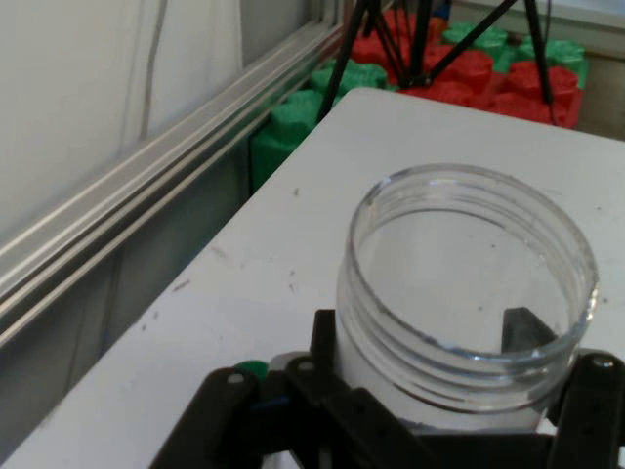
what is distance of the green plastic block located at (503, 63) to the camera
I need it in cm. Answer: about 110.3 centimeters
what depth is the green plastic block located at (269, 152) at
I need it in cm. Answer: about 88.8 centimeters
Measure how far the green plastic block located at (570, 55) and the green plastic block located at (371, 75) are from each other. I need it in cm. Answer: about 39.8 centimeters
